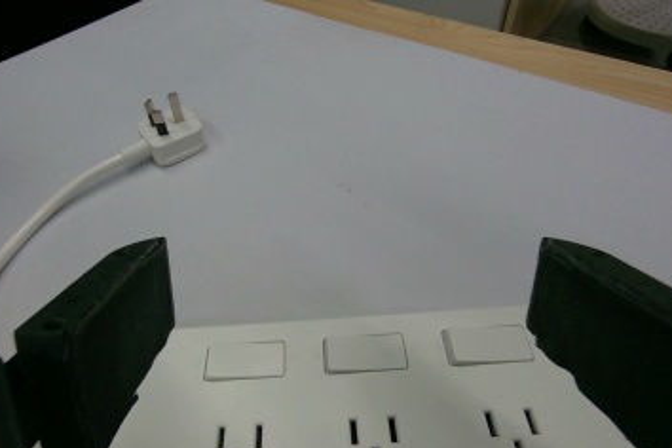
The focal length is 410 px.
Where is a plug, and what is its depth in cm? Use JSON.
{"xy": [171, 135], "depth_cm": 26.1}
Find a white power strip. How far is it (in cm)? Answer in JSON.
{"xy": [355, 388], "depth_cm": 14.2}
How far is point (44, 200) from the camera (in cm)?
25.6
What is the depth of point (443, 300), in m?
0.187
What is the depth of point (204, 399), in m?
0.143
